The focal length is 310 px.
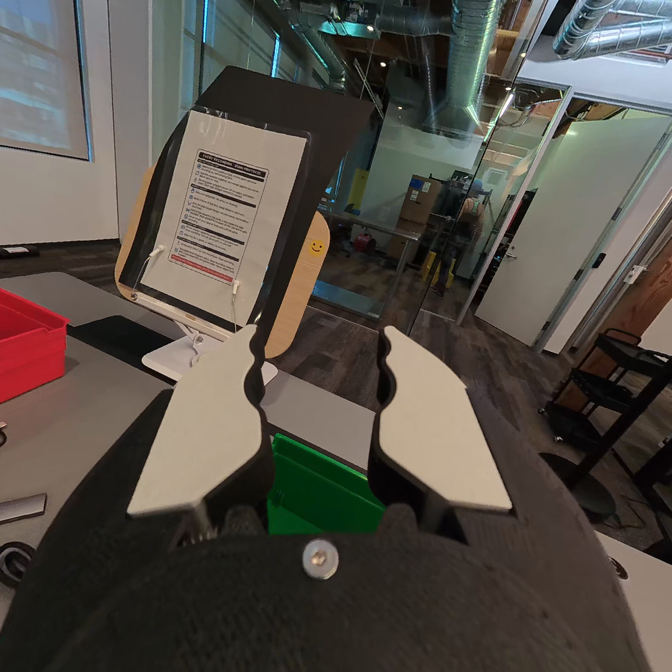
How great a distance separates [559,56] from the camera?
8.344 ft

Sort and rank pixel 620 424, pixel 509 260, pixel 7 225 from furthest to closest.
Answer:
1. pixel 509 260
2. pixel 7 225
3. pixel 620 424

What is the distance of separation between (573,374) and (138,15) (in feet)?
13.913

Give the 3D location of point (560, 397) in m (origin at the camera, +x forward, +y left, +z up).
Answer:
(2.384, -1.684, -0.475)

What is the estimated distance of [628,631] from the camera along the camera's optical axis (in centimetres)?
4.6

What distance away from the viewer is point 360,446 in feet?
1.735

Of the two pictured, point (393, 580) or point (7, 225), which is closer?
point (393, 580)

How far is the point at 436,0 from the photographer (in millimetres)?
3235

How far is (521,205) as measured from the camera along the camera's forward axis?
3979mm

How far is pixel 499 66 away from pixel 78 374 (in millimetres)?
5441

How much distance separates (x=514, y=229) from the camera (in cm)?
410.1

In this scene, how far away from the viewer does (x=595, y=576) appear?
5.2 centimetres

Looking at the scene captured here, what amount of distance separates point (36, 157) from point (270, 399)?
3.253 meters

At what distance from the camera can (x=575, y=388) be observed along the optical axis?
233.4 cm

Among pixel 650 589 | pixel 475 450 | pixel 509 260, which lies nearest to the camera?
pixel 475 450

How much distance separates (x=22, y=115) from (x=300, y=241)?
330.3 centimetres

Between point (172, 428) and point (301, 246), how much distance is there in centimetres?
40.5

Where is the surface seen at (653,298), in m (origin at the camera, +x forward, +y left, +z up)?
(2.180, -2.138, 0.246)

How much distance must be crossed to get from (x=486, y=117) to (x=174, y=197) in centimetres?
630.2

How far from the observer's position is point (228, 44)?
3826mm

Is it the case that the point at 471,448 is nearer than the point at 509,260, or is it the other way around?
the point at 471,448

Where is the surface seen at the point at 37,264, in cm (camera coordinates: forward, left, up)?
(232.4, 233.5, 54.8)

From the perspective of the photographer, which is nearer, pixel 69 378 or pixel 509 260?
pixel 69 378
